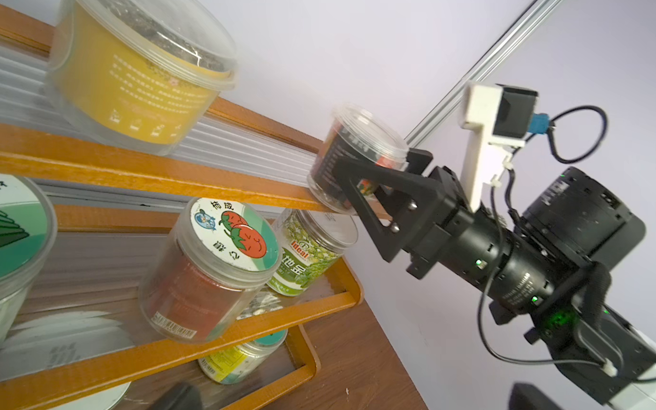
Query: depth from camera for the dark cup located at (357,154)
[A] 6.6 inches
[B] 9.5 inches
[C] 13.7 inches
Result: B
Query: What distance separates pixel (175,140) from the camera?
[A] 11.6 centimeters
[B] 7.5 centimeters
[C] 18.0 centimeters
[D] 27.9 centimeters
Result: C
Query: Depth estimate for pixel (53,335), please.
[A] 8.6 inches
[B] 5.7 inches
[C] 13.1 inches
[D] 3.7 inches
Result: A
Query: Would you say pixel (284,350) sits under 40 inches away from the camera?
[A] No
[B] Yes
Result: B
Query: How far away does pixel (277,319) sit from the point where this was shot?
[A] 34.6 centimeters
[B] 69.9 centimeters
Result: A
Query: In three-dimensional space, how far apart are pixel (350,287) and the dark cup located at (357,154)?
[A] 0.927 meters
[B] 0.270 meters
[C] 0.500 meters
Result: B
